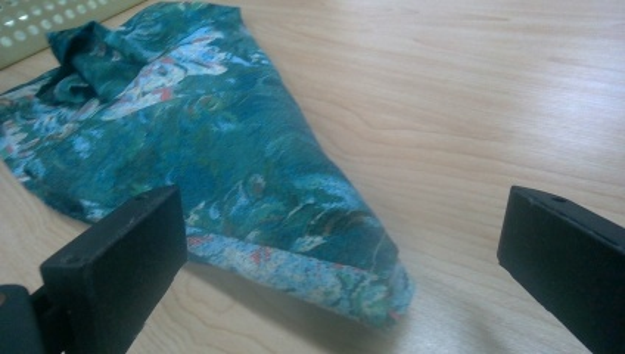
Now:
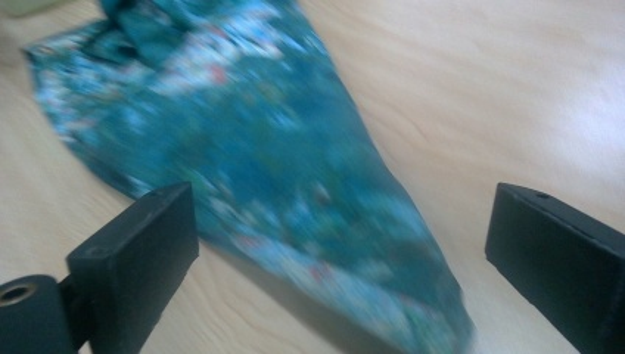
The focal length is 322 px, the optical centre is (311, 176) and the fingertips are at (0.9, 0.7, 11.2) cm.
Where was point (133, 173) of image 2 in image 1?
[84, 196]
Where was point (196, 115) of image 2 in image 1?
[141, 133]
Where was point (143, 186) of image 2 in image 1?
[96, 207]
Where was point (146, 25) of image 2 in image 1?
[99, 65]
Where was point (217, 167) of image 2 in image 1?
[163, 177]
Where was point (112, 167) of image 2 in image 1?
[64, 196]
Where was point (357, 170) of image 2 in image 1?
[293, 158]
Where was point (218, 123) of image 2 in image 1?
[162, 136]
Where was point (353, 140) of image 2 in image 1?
[290, 133]
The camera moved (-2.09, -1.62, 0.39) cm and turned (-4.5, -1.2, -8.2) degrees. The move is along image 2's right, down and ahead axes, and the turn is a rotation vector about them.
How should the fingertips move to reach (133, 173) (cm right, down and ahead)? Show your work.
Same point in image 1: (84, 196)
Lens distortion: small
Without the rotation = (84, 196) rotated by (4.5, 1.2, 8.2) degrees = (95, 139)
Shift in x = 95 − 133 = -38 px
Pixels from centre = 95 − 311 = -216 px
Depth = (focal length × move right − pixels from centre × move ahead) / shift = (322 × (-2.09) − (-216) × 0.39) / (-38) = (-672.98 − (-84.24)) / (-38) = -588.74 / (-38) = 15.5 cm
Right of the camera = (x − centre x) × depth / focal length = (133 − 311) × 15.5 / 322 = -8.6 cm
Down from the camera = (y − centre y) × depth / focal length = (173 − 176) × 15.5 / 322 = -0.1 cm
Offset = (right, down, depth) − fingertips = (-8.6, -0.1, 15.5) − (0.9, 0.7, 11.2) = (-9.5, -0.8, 4.3) cm
Between the fingers? no
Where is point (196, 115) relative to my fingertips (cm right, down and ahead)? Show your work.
Same point in image 1: (141, 133)
Lens distortion: small
Without the rotation = (141, 133) rotated by (4.5, 1.2, 8.2) degrees = (156, 84)
Shift in x = 156 − 196 = -40 px
Pixels from centre = 156 − 311 = -155 px
Depth = (focal length × move right − pixels from centre × move ahead) / shift = (322 × (-2.09) − (-155) × 0.39) / (-40) = (-672.98 − (-60.45)) / (-40) = -612.53 / (-40) = 15.3 cm
Right of the camera = (x − centre x) × depth / focal length = (196 − 311) × 15.3 / 322 = -5.5 cm
Down from the camera = (y − centre y) × depth / focal length = (115 − 176) × 15.3 / 322 = -2.9 cm
Offset = (right, down, depth) − fingertips = (-5.5, -2.9, 15.3) − (0.9, 0.7, 11.2) = (-6.4, -3.6, 4.1) cm
Between the fingers? no
